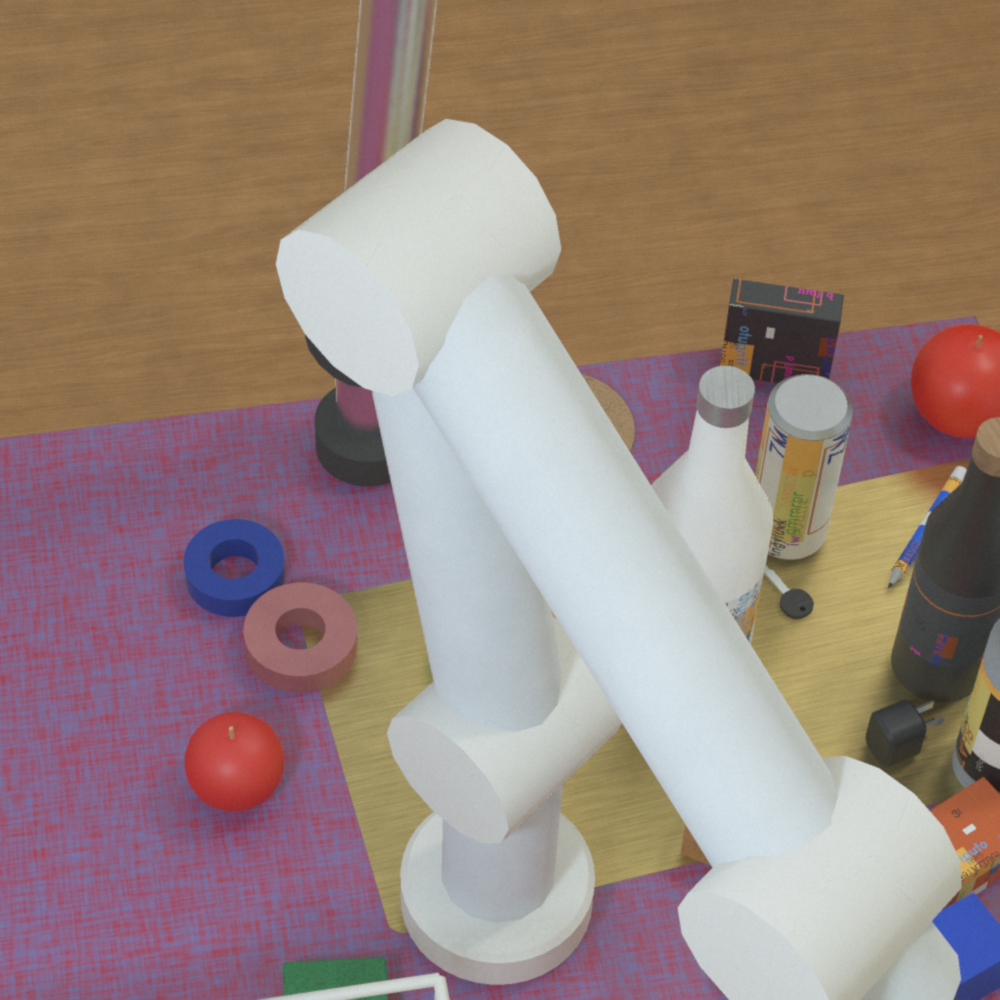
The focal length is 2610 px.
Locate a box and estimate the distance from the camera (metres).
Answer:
[780, 330], 1.767 metres

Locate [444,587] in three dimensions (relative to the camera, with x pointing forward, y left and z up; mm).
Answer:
(1284, 27, -43)

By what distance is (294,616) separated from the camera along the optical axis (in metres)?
1.667

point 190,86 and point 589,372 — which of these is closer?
point 589,372

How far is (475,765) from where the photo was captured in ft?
4.414

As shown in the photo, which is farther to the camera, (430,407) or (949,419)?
(949,419)

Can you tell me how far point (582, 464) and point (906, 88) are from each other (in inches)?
91.27

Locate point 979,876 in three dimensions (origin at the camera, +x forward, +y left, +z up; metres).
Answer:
(1.550, -0.284, -0.223)

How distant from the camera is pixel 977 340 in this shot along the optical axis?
174.5 centimetres

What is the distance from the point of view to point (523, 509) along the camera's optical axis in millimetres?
1146

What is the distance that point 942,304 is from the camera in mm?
3126

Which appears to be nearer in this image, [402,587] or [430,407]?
[430,407]

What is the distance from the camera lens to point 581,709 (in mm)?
1380

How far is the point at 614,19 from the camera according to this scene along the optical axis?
341.2cm

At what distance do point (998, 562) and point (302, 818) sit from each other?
44.6cm

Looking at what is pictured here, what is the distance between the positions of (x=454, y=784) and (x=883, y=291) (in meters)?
1.867

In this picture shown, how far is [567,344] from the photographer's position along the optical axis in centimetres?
307.1

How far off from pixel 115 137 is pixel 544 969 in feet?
6.384
